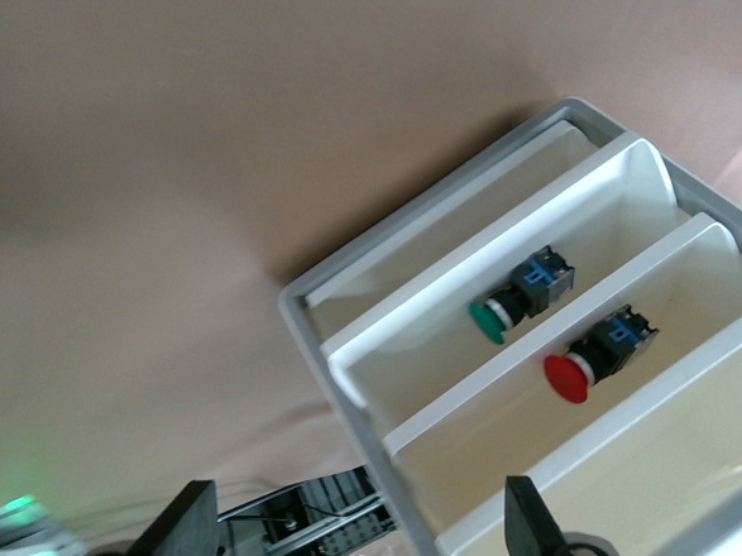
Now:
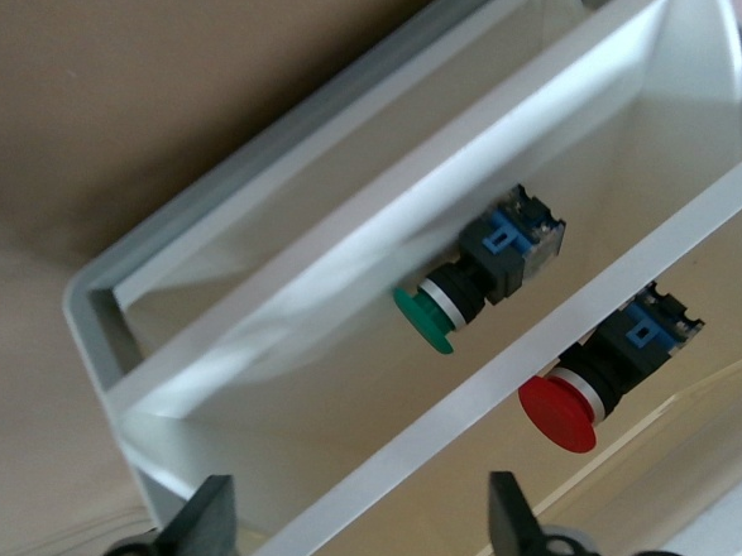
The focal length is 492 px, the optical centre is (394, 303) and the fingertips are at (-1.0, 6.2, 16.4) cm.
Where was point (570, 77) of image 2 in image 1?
[579, 186]
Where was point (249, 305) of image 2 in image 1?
[391, 307]
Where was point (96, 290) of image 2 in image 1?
[298, 296]
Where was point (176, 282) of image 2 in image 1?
[341, 294]
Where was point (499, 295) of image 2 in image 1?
[534, 310]
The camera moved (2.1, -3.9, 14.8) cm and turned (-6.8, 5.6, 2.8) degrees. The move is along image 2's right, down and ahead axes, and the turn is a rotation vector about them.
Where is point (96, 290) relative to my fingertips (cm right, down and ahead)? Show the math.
Same point in image 1: (298, 296)
Lens distortion: small
Without the rotation = (298, 296) rotated by (6.8, -5.6, -2.8) degrees = (244, 242)
Parallax in x = 244 - 96 = 148 px
Pixels from centre = 244 - 394 = -150 px
Depth = (focal length * move right - pixels from centre * move ahead) / parallax = (492 * 2.1 - (-150) * 14.8) / 148 = (1033.2 - (-2220)) / 148 = 3253.2 / 148 = 22.0 cm
Right of the camera: about -13.5 cm
Down from the camera: about -0.6 cm
From the fingertips = (right, down, depth) - fingertips = (-13.5, -0.6, 22.0) - (-1.0, 6.2, 16.4) = (-12.5, -6.8, 5.6) cm
Between the fingers? no
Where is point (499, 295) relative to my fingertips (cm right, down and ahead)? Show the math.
Same point in image 1: (534, 310)
Lens distortion: small
Without the rotation = (534, 310) rotated by (6.8, -5.6, -2.8) degrees = (483, 246)
Parallax in y = 246 - 295 = -49 px
Pixels from centre = 246 - 303 = -57 px
Depth = (focal length * move down - pixels from centre * move ahead) / parallax = (492 * (-3.9) - (-57) * 14.8) / (-49) = (-1918.8 - (-843.6)) / (-49) = -1075.2 / (-49) = 21.9 cm
Right of the camera = (x - centre x) * depth / focal length = (499 - 394) * 21.9 / 492 = 4.7 cm
Down from the camera = (y - centre y) * depth / focal length = (295 - 303) * 21.9 / 492 = -0.4 cm
From the fingertips = (right, down, depth) - fingertips = (4.7, -0.4, 21.9) - (-1.0, 6.2, 16.4) = (5.7, -6.6, 5.5) cm
Between the fingers? no
